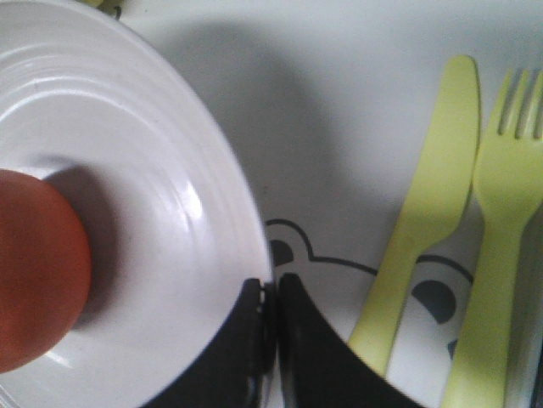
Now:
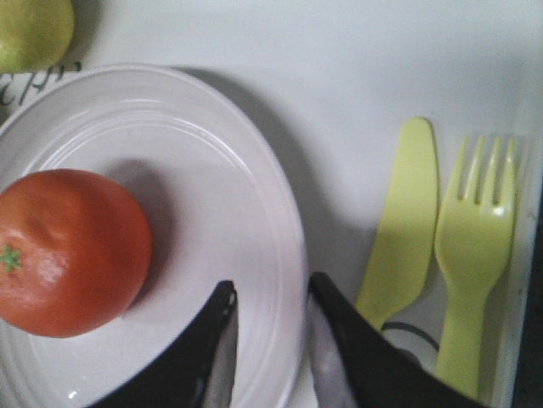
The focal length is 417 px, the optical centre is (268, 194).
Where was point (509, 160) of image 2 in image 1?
out of view
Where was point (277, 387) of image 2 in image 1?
hidden
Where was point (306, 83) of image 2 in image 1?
[345, 24]
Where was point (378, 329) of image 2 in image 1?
[414, 261]
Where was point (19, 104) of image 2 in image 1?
hidden
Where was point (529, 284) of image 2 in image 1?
out of view
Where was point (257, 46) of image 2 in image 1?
out of view
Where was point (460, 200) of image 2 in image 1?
[500, 135]
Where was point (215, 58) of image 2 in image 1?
[253, 1]
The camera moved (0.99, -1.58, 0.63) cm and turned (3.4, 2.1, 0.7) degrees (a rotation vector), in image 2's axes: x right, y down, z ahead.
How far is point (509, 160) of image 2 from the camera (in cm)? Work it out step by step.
Match in image 1: out of view, so can't triangulate
Depth by eye ≈ 15.3 cm
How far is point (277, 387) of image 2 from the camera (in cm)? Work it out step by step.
Match in image 1: hidden, so can't triangulate
Depth by eye ≈ 17.6 cm
